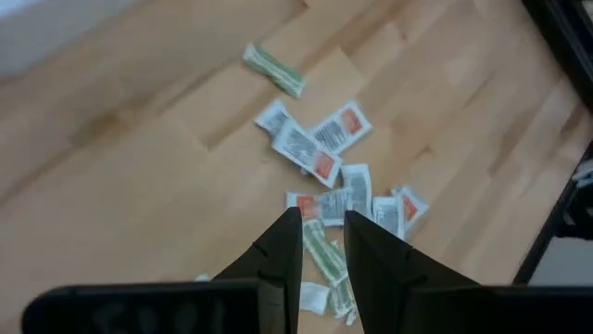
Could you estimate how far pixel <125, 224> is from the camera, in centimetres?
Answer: 20.1
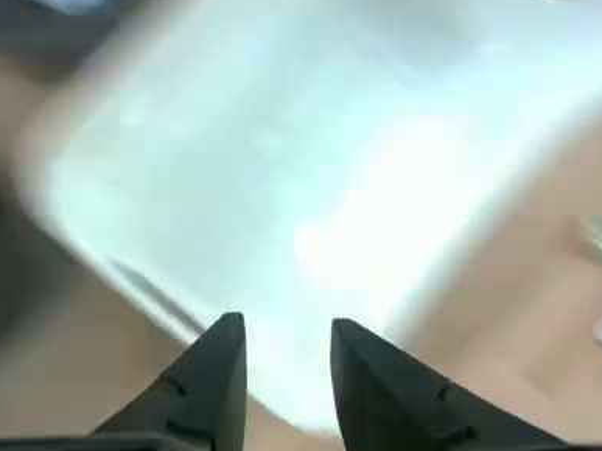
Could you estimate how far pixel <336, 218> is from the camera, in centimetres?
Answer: 25.0
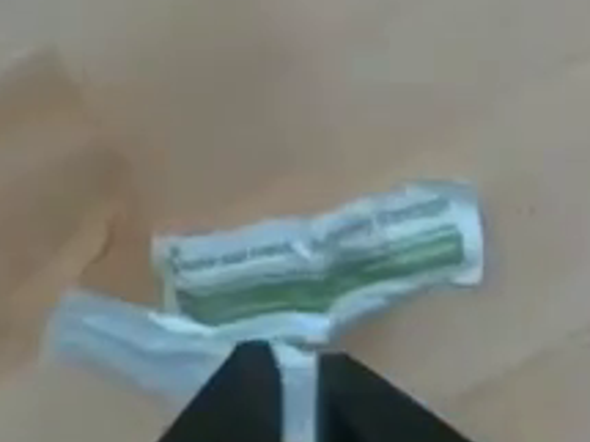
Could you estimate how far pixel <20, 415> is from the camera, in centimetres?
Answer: 15.1
